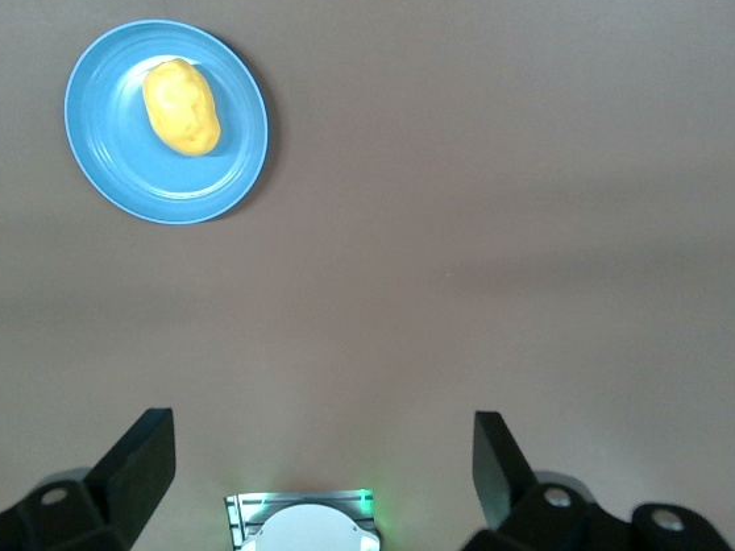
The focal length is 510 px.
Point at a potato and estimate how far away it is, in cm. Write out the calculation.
Pixel: (177, 90)
Edge pixels: (165, 61), (196, 154)
Apparent size = √((196 - 165)² + (154 - 61)²) = 98 px
Actual size ≈ 8.8 cm
Distance from the camera = focal length · actual size / apparent size = 510 · 8.8 / 98 = 45.8 cm
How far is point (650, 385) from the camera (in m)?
0.63
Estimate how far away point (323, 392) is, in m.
0.63
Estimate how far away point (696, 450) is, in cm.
66.0
